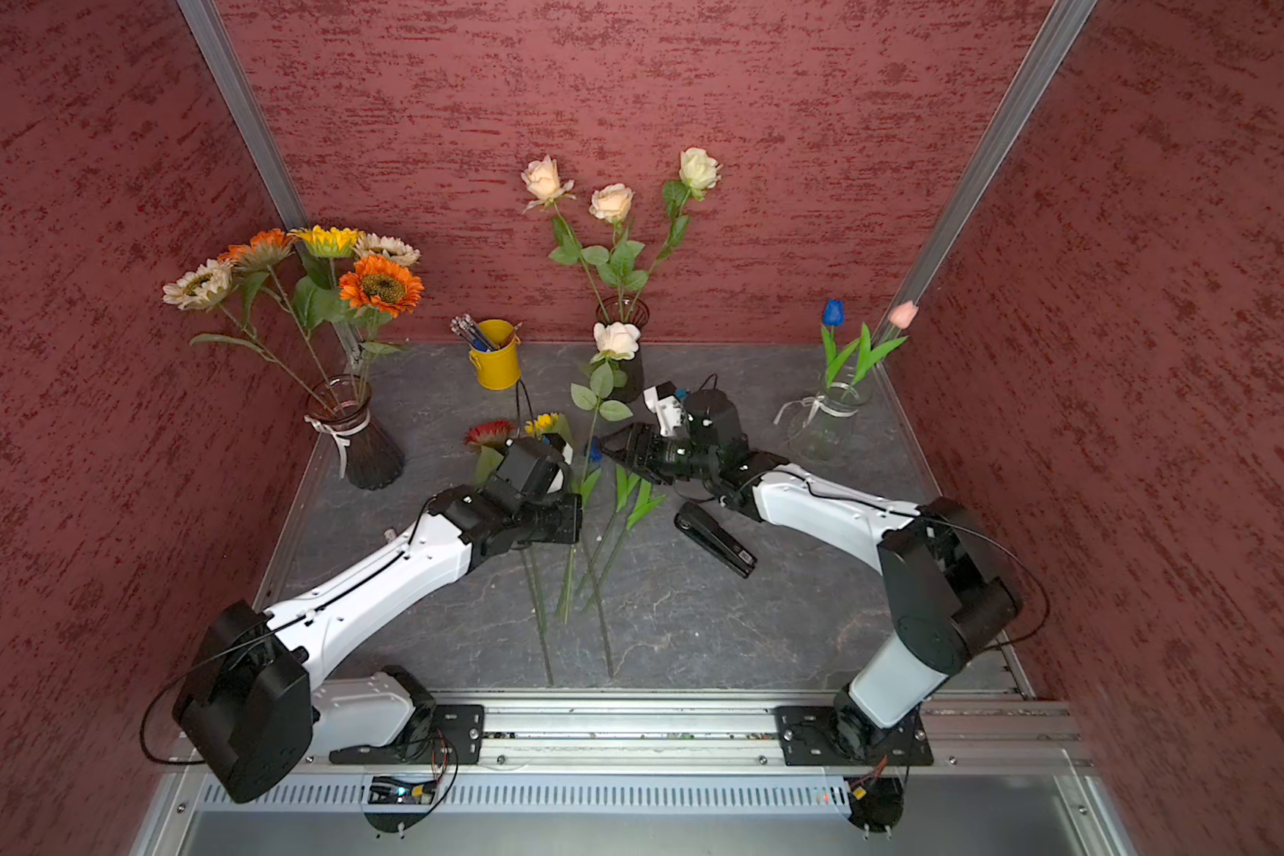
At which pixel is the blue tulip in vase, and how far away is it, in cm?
(833, 309), 88.2 cm
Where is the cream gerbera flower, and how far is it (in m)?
(370, 243), 0.798 m
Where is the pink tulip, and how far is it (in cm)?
(871, 352), 92.0 cm
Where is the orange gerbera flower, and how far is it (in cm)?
(267, 248), 74.6 cm
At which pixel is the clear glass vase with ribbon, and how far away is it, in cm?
(828, 416), 96.4 cm
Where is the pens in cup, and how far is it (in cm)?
(464, 325), 102.4 cm
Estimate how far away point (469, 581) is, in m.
0.896
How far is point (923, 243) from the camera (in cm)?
106.6
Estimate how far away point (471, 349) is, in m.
1.075
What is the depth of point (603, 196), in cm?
90.5
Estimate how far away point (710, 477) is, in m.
0.704
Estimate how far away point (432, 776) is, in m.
0.727
